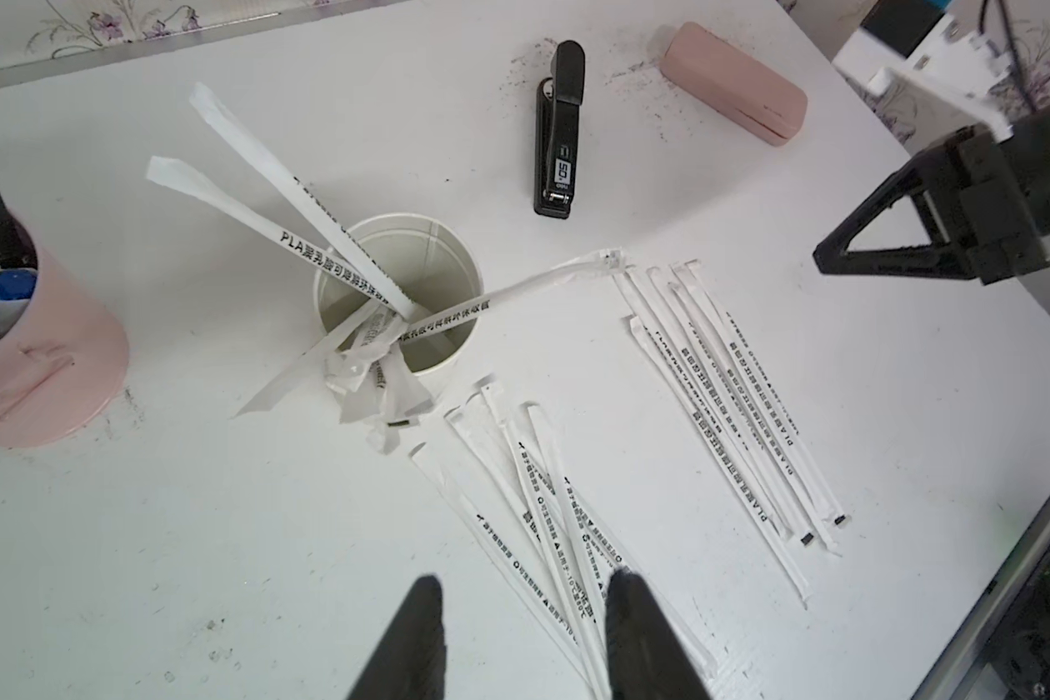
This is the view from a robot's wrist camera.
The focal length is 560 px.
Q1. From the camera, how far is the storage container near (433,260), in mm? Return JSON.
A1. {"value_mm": 357}

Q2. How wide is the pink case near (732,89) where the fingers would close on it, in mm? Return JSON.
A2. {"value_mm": 72}

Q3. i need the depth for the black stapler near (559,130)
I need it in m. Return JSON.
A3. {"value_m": 0.488}

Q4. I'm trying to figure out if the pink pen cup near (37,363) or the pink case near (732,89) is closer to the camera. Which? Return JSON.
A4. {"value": "pink pen cup"}

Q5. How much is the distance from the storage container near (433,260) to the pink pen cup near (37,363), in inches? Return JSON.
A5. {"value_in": 8.0}

